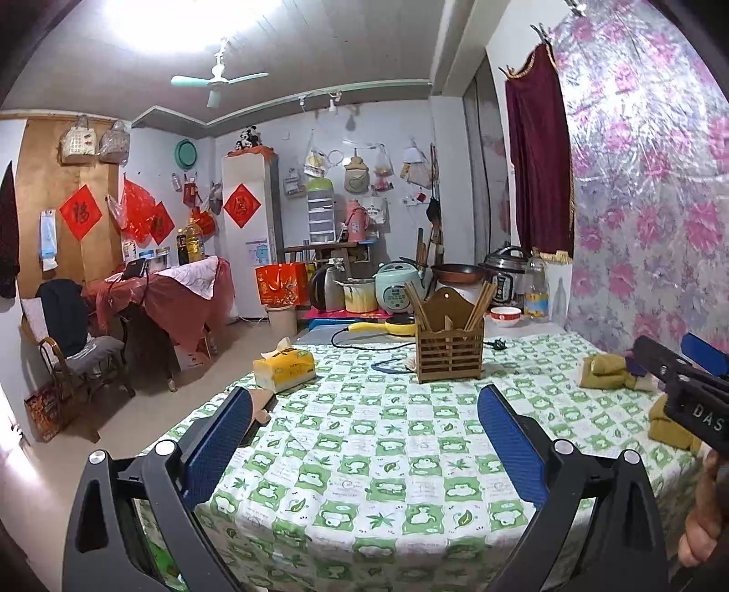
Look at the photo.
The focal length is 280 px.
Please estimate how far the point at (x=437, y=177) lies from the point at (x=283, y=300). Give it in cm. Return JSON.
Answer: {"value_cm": 182.4}
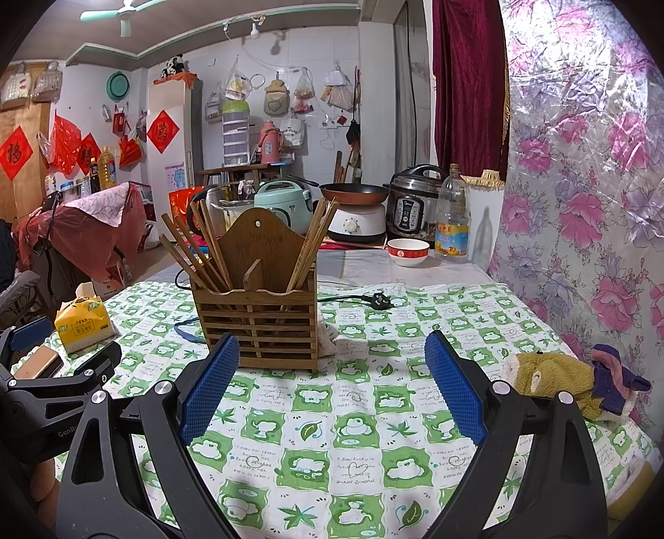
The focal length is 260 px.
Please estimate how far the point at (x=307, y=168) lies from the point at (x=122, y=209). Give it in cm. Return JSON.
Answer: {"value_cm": 169.6}
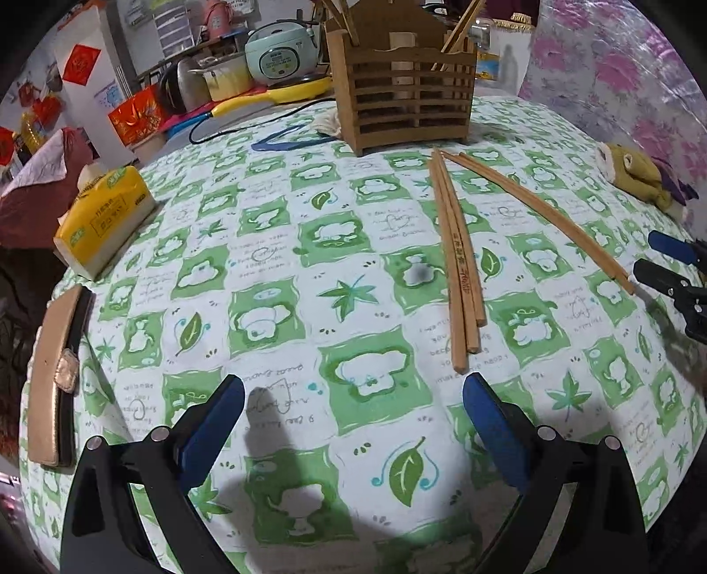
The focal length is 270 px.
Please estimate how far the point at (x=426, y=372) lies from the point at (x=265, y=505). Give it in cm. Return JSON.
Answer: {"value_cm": 9.6}
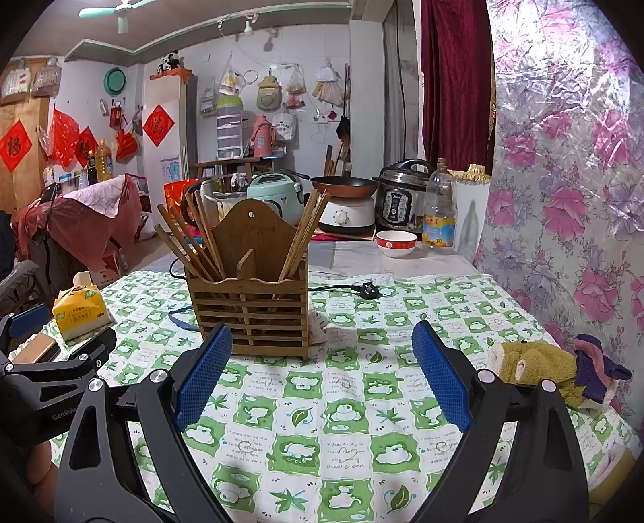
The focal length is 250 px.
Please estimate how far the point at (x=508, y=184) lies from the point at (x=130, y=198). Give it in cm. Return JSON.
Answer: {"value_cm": 223.3}
